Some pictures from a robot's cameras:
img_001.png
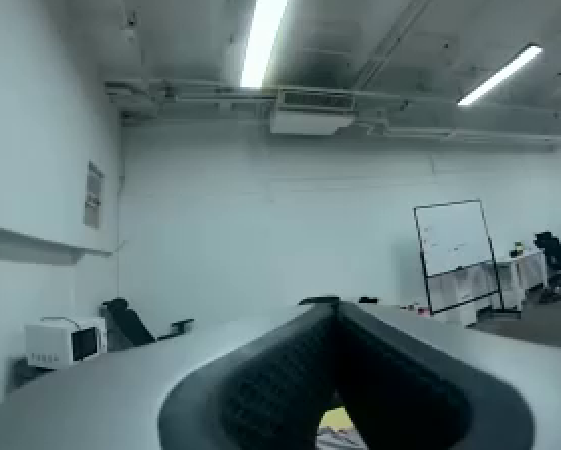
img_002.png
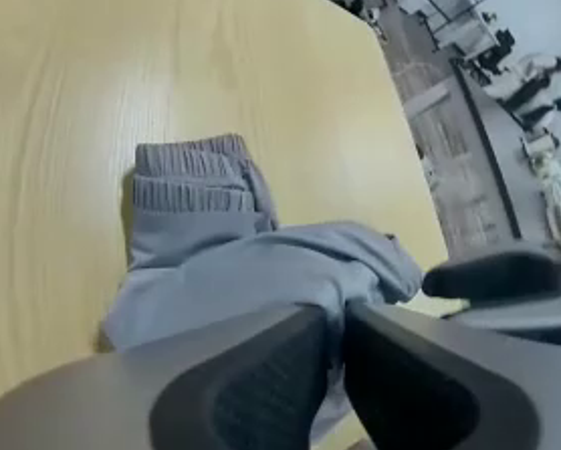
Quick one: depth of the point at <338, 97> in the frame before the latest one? ~11.7 feet
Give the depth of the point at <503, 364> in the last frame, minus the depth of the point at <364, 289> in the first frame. -13.3 feet
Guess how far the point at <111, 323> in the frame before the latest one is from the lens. ~10.9 feet
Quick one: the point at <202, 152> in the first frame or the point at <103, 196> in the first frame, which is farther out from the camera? the point at <202, 152> in the first frame
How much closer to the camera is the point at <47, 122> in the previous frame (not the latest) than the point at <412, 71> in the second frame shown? 2.3 feet
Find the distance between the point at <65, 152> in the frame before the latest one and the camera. ~7.5 feet
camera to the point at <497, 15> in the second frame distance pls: ~11.3 feet
